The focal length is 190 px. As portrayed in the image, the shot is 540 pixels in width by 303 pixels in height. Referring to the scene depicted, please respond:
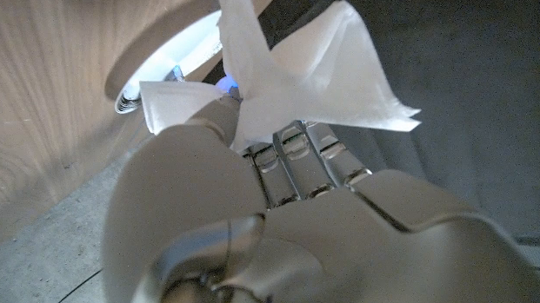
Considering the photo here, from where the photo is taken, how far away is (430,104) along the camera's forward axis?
0.470 m

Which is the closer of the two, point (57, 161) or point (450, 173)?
point (57, 161)

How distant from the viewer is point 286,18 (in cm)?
50.4

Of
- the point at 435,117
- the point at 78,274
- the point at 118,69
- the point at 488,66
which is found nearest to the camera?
the point at 118,69

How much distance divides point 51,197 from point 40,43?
0.581 metres

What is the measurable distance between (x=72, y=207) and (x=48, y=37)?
2.987 feet

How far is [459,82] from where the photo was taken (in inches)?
16.71

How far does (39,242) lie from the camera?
2.239 ft

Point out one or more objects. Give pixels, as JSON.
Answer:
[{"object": "tissue", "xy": [310, 74]}, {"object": "plate", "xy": [154, 60]}]

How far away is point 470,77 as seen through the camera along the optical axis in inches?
16.25

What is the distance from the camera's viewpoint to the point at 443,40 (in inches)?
15.72

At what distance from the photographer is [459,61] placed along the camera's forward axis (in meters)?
0.406

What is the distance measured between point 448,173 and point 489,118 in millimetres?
157

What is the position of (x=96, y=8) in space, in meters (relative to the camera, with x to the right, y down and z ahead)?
(-0.126, -0.096, 0.139)

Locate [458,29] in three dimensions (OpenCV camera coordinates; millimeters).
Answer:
(351, -210, 382)

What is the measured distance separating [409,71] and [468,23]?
4.15 inches

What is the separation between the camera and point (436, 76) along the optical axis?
0.436 metres

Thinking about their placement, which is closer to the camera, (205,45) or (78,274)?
(205,45)
